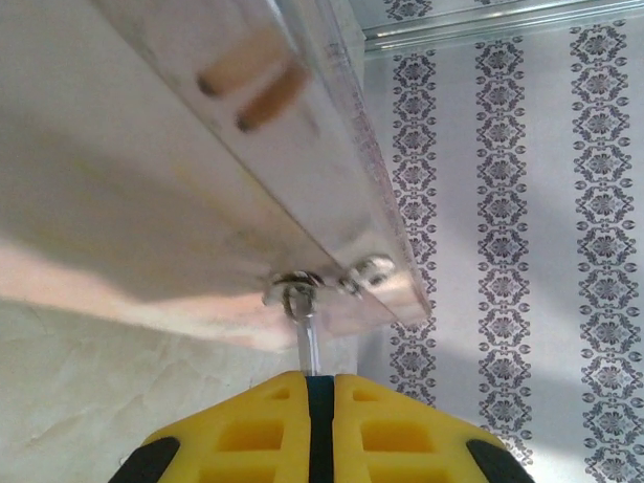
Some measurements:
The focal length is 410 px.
**What's the z-distance of pixel (409,211) from the camera (m)? No need to be exact. Number only.**
0.67

**Pixel (62,121) vs pixel (465,330), which is nearer the lens?**
pixel (62,121)

**Tell me how far into the scene pixel (42,408) sits, measured from the camera. (Unit: m) No need to be exact. Number only.**
0.15

**Which is nearer in depth, pixel (411,405) or pixel (586,135)?**
pixel (411,405)

**Please report the distance between the lens and pixel (577,451). (Unit: m) No need to be exact. Number only.**
0.56

**Please give distance of pixel (62,121) from pixel (586,135). (Unit: m) No need to be exact. Number only.**
0.71

**Based on this photo, what's the distance between pixel (577,451) and pixel (42,408) (m)? No need to be exact. Number only.**
0.65

